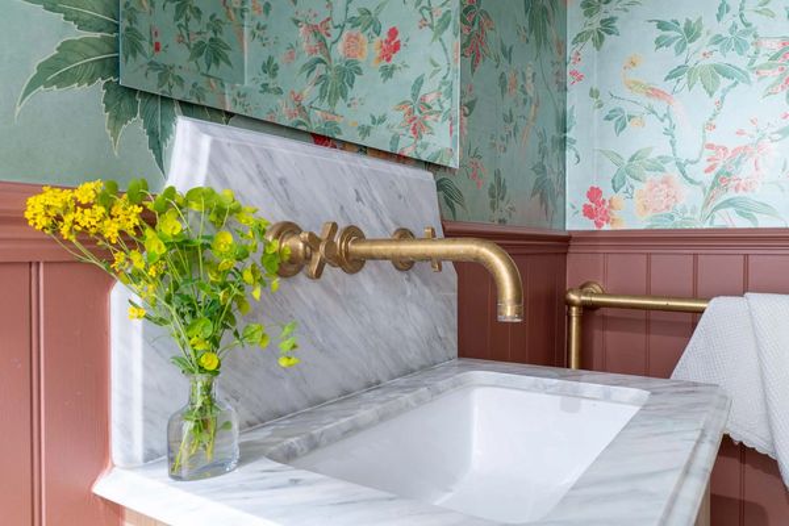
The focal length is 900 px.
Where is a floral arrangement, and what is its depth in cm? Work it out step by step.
Position in the image: (175, 274)
Endpoints: (94, 182), (283, 366)
Size in the image = √((283 − 94)² + (366 − 182)²) = 264 px
Physical size ≈ 23.0 cm
Depth = focal length × physical size / size in the image = 900 × 23.0 / 264 = 78.4 cm
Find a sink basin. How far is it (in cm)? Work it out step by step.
Position in the image: (481, 449)
Endpoints: (292, 464), (642, 404)
Size in the image = √((642 − 292)² + (464 − 404)²) = 355 px
Physical size ≈ 41.2 cm
Depth = focal length × physical size / size in the image = 900 × 41.2 / 355 = 104.5 cm
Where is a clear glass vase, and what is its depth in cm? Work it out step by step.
Position in the image: (203, 434)
Endpoints: (197, 479), (209, 375)
Size in the image = √((209 − 197)² + (479 − 375)²) = 105 px
Physical size ≈ 9.0 cm
Depth = focal length × physical size / size in the image = 900 × 9.0 / 105 = 77.1 cm
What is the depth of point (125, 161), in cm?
85.5
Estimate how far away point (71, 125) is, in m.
0.813
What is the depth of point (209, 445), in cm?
77.5
